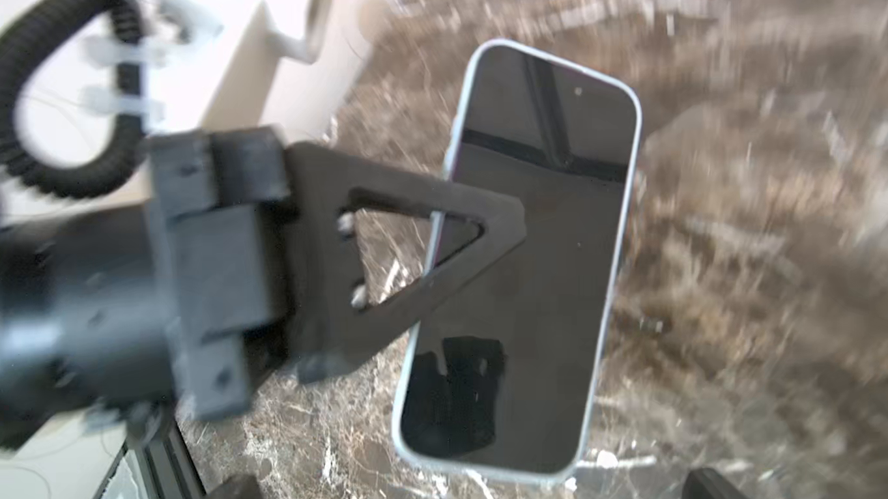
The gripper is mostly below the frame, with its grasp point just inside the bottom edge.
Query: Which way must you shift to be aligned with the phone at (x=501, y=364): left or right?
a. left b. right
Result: b
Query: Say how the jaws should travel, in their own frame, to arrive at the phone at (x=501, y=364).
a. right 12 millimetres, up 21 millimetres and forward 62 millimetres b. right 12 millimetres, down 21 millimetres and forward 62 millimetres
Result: b
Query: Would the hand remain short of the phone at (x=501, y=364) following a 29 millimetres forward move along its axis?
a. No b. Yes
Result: b
